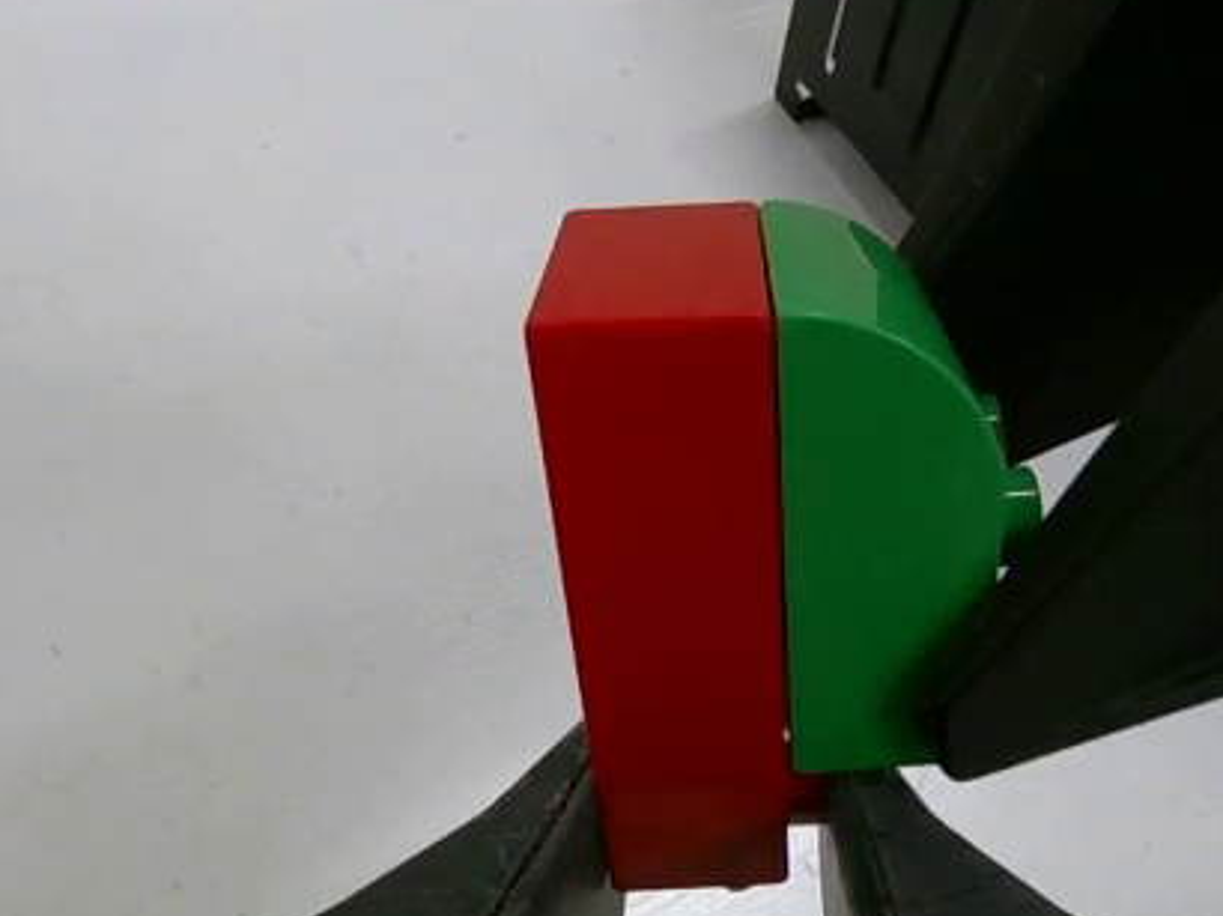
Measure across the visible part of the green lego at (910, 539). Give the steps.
Real size: about 5.1 cm
Edge pixels: (894, 250), (923, 760)
Size in the image = sqrt((923 - 894)^2 + (760 - 250)^2) = 511 px
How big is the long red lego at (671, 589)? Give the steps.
Real size: about 7.0 cm
Edge pixels: (640, 210), (696, 885)
Size in the image = sqrt((696 - 640)^2 + (885 - 210)^2) = 677 px
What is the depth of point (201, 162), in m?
0.448
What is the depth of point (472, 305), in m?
0.438
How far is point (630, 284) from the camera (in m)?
0.098
